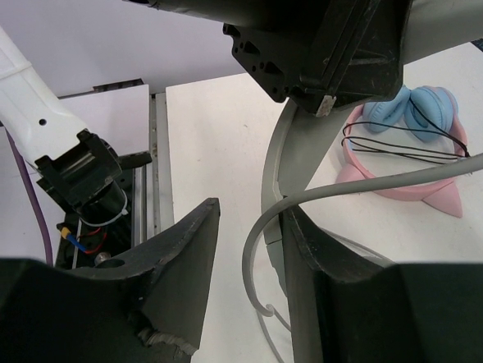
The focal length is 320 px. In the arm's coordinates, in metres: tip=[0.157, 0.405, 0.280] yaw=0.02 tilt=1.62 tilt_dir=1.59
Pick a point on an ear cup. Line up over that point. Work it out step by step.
Ear cup: at (387, 112)
Where the gripper would land: (266, 349)
Offset right in the image ≈ 0.188 m
Offset up in the image ≈ 0.306 m
Image right, in the arm's axes = (cos(yaw), sin(yaw)) = (cos(0.02), sin(0.02)) = (1.000, 0.020)
Image up, in the arm's axes = (-sin(yaw), cos(yaw)) = (-0.020, 1.000)
Move = offset right × image right + offset up × image up = 0.188 × (1.000, 0.020) + 0.306 × (-0.020, 1.000) = (0.182, 0.310) m
Target = tip + move = (0.157, 0.405) + (0.182, 0.310) = (0.339, 0.715) m
Length of the move = √(0.182² + 0.310²) = 0.359 m
Lined up already (within 0.02 m)? 0.359 ≥ 0.02, so no
